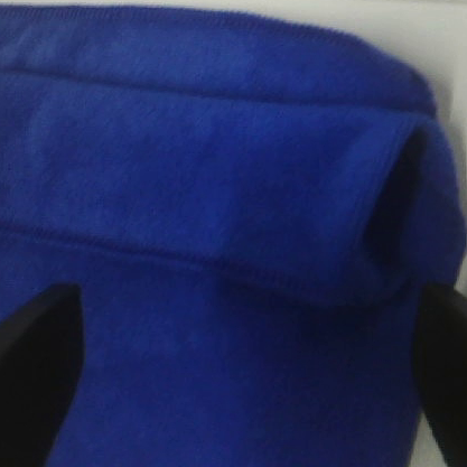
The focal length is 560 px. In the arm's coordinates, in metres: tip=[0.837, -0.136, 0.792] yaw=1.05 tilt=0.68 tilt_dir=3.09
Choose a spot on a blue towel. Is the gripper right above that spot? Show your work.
Blue towel: at (263, 338)
Going straight down, the gripper lands at: (295, 321)
Gap right in the image ≈ -0.010 m
Gap up in the image ≈ -0.005 m
Image right, in the arm's axes = (cos(yaw), sin(yaw)) = (cos(1.05), sin(1.05)) = (0.498, 0.867)
Image up, in the arm's axes = (-sin(yaw), cos(yaw)) = (-0.867, 0.498)
Move = gap right × image right + gap up × image up = -0.010 × (0.498, 0.867) + (-0.005) × (-0.867, 0.498) = (-0.001, -0.011) m
Goal = tip + move = (0.837, -0.136) + (-0.001, -0.011) = (0.836, -0.147) m
Distance to move = √((-0.001)² + (-0.011)²) = 0.011 m
Lined up (within 0.02 m)? 0.011 < 0.02, so yes
